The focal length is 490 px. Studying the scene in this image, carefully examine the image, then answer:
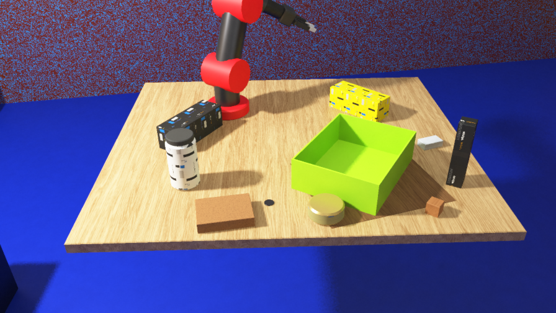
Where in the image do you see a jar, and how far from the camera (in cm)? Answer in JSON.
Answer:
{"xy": [182, 158], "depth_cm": 118.2}

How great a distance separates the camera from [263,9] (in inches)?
69.59

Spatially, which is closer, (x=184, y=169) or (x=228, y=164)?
(x=184, y=169)

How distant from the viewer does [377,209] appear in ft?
3.76

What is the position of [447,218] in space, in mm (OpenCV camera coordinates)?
(393, 144, 1134)

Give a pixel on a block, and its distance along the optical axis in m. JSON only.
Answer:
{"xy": [434, 207], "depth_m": 1.126}

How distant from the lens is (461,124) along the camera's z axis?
1152mm

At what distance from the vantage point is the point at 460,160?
119.6 centimetres

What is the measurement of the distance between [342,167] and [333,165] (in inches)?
1.06

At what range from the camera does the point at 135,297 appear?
2053 millimetres

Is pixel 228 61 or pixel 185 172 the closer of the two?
pixel 185 172

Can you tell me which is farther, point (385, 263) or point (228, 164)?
point (385, 263)

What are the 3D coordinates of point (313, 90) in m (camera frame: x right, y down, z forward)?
(0.126, -0.238, 1.752)

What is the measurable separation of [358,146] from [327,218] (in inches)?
14.55

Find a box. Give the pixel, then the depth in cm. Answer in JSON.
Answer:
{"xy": [224, 213], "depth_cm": 111.5}

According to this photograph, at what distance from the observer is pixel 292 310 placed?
1.99 metres

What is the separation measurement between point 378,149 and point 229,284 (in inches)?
41.25

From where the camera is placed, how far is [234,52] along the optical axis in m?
1.49

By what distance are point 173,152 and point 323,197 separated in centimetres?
37.5

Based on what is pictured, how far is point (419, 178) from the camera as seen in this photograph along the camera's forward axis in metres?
1.27
